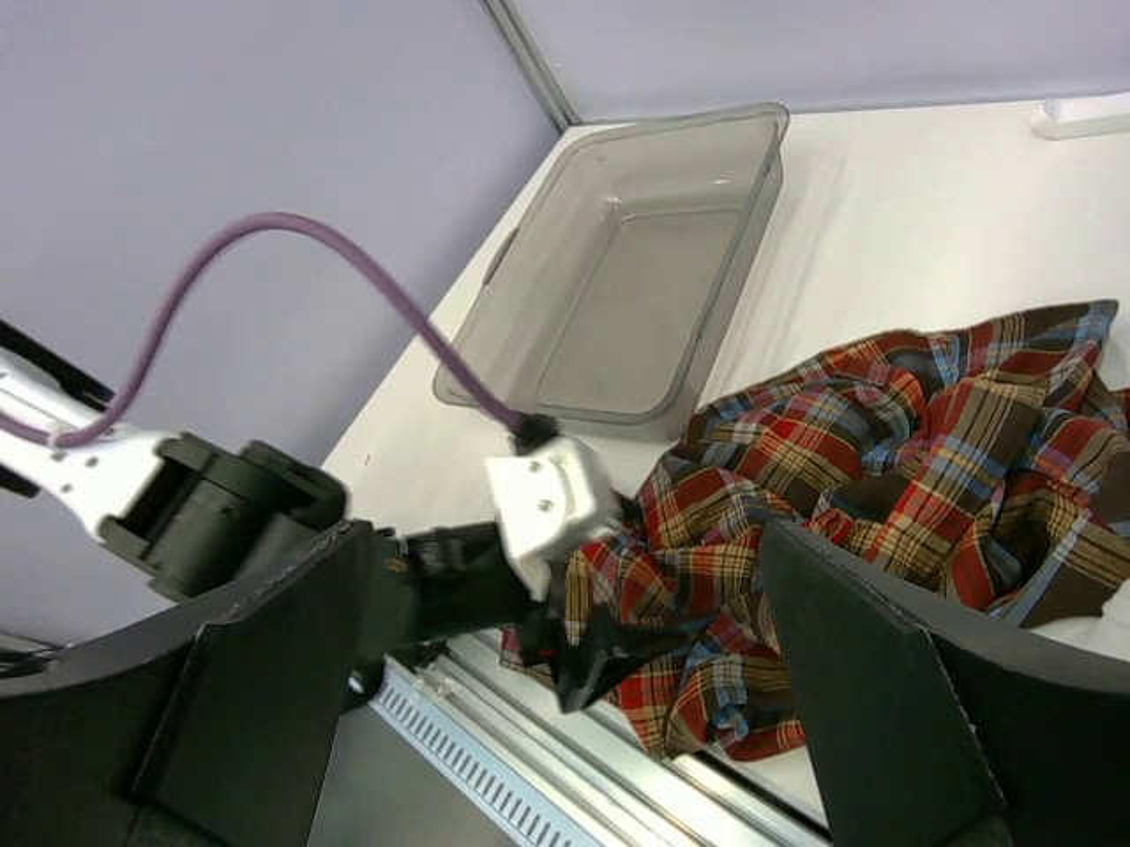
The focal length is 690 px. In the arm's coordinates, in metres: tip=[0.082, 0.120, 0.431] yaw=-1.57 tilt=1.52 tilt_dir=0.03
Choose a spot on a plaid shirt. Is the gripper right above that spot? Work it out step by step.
Plaid shirt: at (959, 459)
Spot straight below the gripper: (871, 802)
Gap right in the image ≈ 0.109 m
Gap up in the image ≈ 0.149 m
Image right, in the arm's axes = (cos(yaw), sin(yaw)) = (cos(-1.57), sin(-1.57)) = (0.001, -1.000)
Image up, in the arm's axes = (-sin(yaw), cos(yaw)) = (1.000, 0.001)
Move = gap right × image right + gap up × image up = 0.109 × (0.001, -1.000) + 0.149 × (1.000, 0.001) = (0.149, -0.109) m
Target = tip + move = (0.082, 0.120) + (0.149, -0.109) = (0.231, 0.011) m
Distance to move = √(0.149² + (-0.109)²) = 0.185 m
Lined up (within 0.02 m)? 0.185 ≥ 0.02, so no
